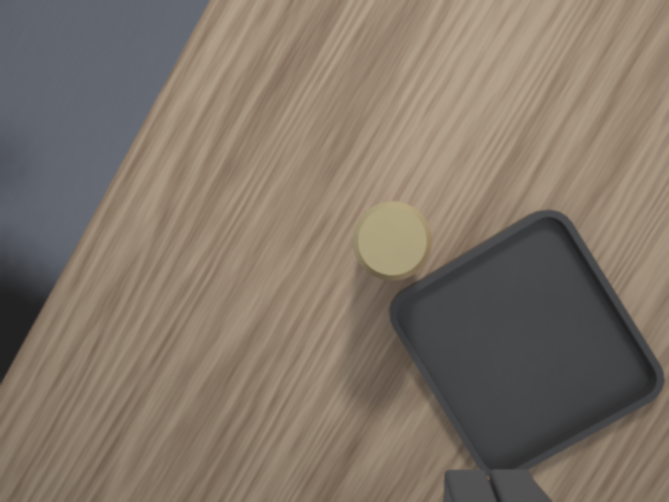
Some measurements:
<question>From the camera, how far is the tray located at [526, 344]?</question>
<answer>48.1 cm or so.</answer>
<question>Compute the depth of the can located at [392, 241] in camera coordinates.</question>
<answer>35.8 cm or so.</answer>
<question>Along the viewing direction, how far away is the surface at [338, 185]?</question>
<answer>Estimated at 49.4 cm.</answer>
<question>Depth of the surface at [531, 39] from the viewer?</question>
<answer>Its depth is about 47.5 cm.</answer>
